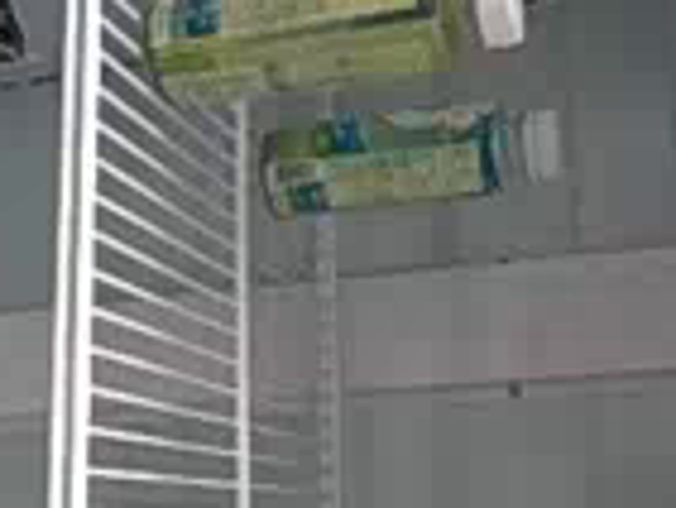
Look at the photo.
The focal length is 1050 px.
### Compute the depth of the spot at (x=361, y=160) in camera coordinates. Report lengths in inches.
It's roughly 25 inches from the lens.

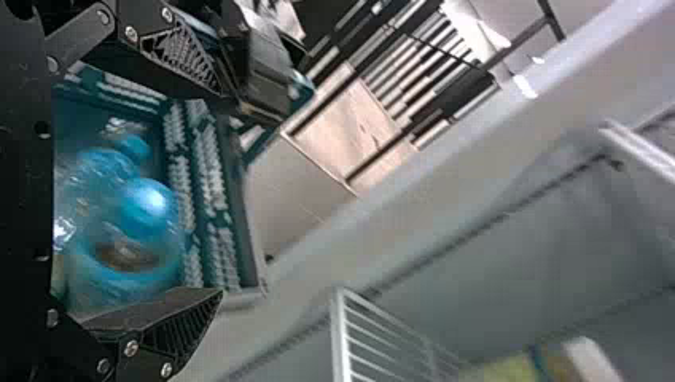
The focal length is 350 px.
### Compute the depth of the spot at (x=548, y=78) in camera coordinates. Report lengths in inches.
It's roughly 10 inches from the lens.

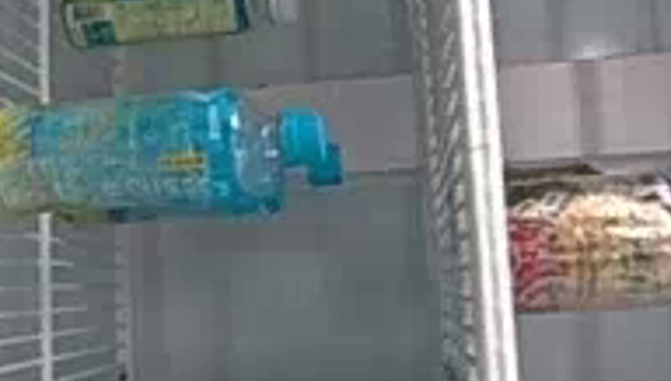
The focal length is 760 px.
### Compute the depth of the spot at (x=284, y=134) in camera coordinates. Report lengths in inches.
It's roughly 16 inches from the lens.

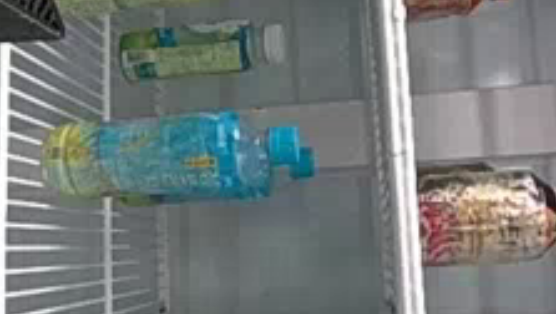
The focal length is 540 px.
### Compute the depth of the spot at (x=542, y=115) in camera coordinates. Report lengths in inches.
It's roughly 26 inches from the lens.

